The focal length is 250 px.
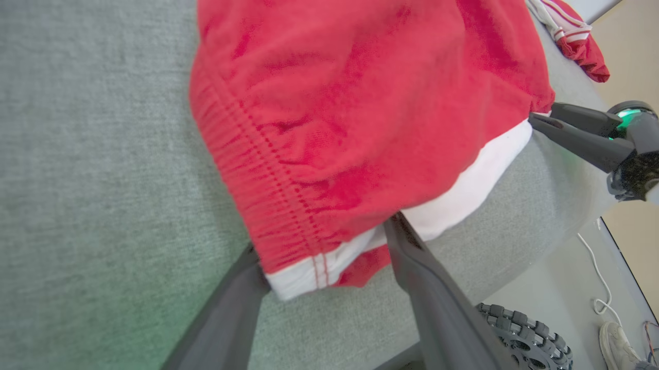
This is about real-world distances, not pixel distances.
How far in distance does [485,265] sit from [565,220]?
14.9 centimetres

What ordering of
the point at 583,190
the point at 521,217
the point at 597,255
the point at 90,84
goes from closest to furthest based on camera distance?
the point at 90,84, the point at 521,217, the point at 583,190, the point at 597,255

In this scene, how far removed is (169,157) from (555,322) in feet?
3.479

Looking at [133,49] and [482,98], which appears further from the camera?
[482,98]

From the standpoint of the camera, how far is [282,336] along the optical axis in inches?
3.91

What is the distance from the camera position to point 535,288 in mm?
744

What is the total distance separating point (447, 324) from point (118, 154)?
0.103m

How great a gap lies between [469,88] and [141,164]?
6.70 inches

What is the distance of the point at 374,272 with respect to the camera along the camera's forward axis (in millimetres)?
116

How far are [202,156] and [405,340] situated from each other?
0.135 metres

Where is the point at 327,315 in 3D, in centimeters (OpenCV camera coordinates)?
(0.0, 6.0, 11.0)

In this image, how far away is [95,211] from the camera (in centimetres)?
7.1

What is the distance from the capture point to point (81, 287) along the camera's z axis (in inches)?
2.71

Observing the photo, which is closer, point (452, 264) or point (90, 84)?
point (90, 84)

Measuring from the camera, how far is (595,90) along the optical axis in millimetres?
415

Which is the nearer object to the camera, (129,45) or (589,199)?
(129,45)

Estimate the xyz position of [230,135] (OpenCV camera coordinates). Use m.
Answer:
(-0.030, -0.013, 0.078)

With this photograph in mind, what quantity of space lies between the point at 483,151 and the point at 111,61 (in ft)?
0.608

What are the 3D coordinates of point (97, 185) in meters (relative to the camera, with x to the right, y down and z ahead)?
(-0.067, 0.002, 0.072)

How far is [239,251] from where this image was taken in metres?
0.091

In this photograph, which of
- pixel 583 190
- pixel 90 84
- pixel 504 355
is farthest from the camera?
pixel 583 190

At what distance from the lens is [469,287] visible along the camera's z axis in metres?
0.160

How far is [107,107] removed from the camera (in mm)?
77
